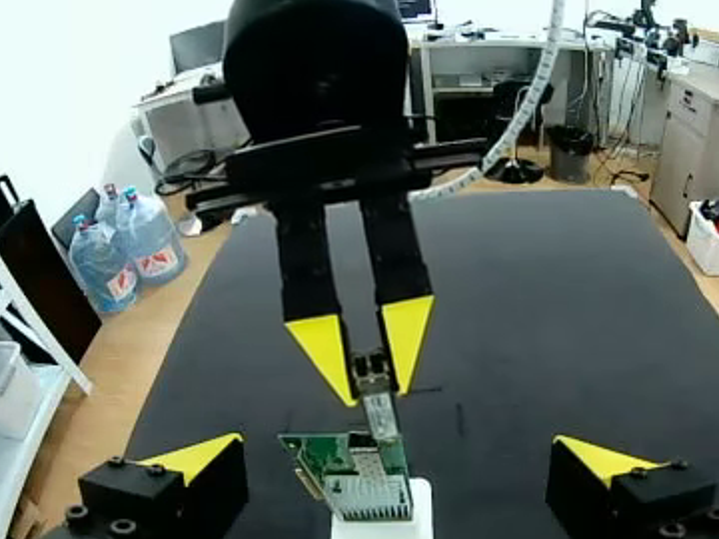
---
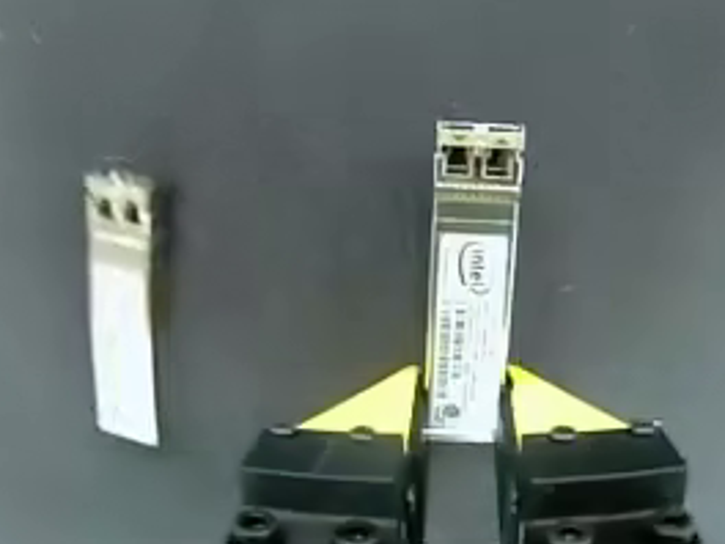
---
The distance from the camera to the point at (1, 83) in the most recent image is 11.2 cm.
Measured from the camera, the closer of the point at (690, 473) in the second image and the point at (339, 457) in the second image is the point at (339, 457) in the second image.
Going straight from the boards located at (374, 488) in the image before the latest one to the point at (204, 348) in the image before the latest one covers 31.7 cm.
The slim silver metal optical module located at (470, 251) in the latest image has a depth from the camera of 9.8 cm.
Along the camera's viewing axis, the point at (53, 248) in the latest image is 11.9 cm out.
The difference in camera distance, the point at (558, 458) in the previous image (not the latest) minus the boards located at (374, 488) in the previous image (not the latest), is -13.6 cm.
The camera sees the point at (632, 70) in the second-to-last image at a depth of 198.2 cm.
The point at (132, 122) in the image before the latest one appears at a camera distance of 241.9 cm.
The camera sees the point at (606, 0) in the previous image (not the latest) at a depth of 204.4 cm.
